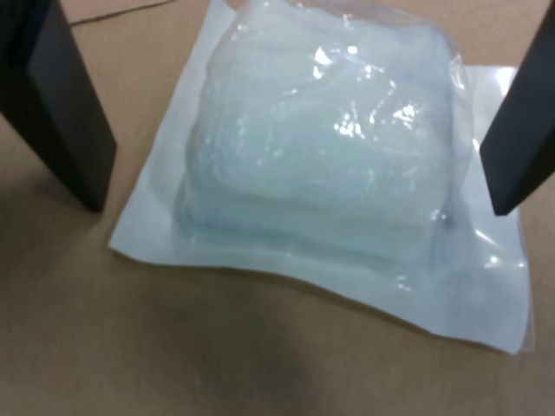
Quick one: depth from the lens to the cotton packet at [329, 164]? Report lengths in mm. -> 97 mm
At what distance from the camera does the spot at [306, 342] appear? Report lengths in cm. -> 10.8 cm
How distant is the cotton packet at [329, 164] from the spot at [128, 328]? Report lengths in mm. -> 50 mm
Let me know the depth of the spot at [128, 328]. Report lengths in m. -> 0.104 m
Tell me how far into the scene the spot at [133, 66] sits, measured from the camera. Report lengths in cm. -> 13.4 cm
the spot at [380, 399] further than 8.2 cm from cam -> Yes
